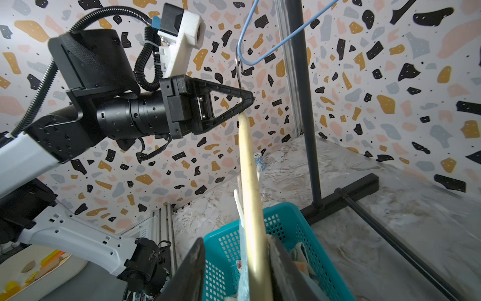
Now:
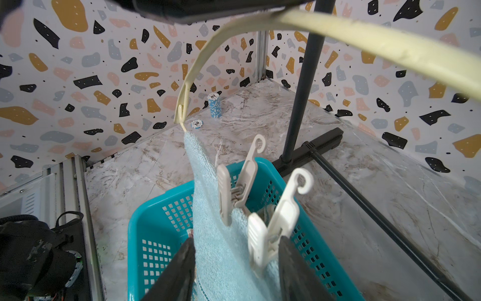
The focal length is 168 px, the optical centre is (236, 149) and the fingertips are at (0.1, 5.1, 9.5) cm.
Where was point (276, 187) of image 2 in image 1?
[302, 227]
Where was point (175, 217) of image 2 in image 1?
[227, 248]
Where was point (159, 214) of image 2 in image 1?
[216, 243]
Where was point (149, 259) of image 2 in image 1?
[209, 279]
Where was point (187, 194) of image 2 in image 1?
[234, 230]
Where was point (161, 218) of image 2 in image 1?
[217, 247]
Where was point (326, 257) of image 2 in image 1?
[339, 286]
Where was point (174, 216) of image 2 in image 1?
[226, 247]
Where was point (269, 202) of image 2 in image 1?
[301, 241]
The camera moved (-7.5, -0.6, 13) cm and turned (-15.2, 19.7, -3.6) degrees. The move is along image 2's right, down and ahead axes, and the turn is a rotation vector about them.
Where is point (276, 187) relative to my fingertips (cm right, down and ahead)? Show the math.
Match in image 1: (302, 227)
Lens distortion: small
With the camera's turn undone = (302, 227) rotated by (15.2, -19.7, 3.6) degrees = (235, 176)
Disparity in x = 235 - 276 = -41 px
Pixels from centre = 235 - 236 = -1 px
Depth = (focal length * move right - pixels from centre * move ahead) / disparity = (168 * (-7.5) - (-1) * 13) / (-41) = (-1260 - (-13)) / (-41) = -1247 / (-41) = 30.4 cm
Right of the camera ~ 7.2 cm
Down from the camera ~ 6.4 cm
Offset = (right, down, depth) - fingertips = (7.2, 6.4, 30.4) - (0.1, 5.1, 9.5) = (7.1, 1.3, 20.9) cm
If I closed now, would that point be between the fingertips? no
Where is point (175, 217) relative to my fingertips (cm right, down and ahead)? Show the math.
Match in image 1: (227, 248)
Lens distortion: small, but non-square pixels can throw off triangulation
Depth by eye ~ 32.0 cm
Right of the camera ~ -11.7 cm
Down from the camera ~ 12.0 cm
Offset = (right, down, depth) - fingertips = (-11.7, 12.0, 32.0) - (0.1, 5.1, 9.5) = (-11.8, 6.9, 22.5) cm
If I closed now, would that point be between the fingertips? no
